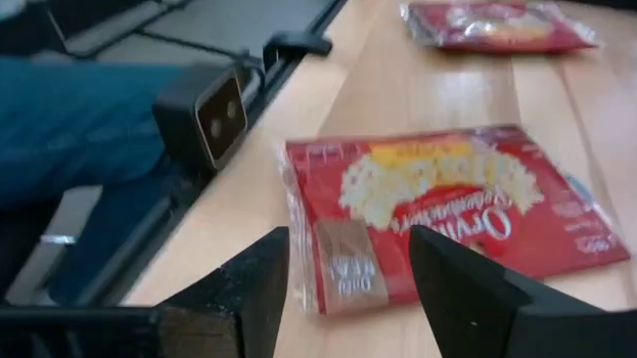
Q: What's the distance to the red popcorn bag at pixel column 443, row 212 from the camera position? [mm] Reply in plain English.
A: In camera coordinates, the red popcorn bag at pixel column 443, row 212 has a depth of 167 mm.
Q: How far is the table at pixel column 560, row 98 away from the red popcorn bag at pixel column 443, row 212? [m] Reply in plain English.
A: The distance separating the table at pixel column 560, row 98 and the red popcorn bag at pixel column 443, row 212 is roughly 0.192 m.
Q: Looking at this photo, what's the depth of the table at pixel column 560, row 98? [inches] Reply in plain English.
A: The range from the camera to the table at pixel column 560, row 98 is 10.7 in.
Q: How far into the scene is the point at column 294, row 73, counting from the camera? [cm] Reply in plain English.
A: The point at column 294, row 73 appears at a camera distance of 27.5 cm.
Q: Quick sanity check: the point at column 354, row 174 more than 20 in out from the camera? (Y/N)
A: N
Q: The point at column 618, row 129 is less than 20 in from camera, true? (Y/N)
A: Y
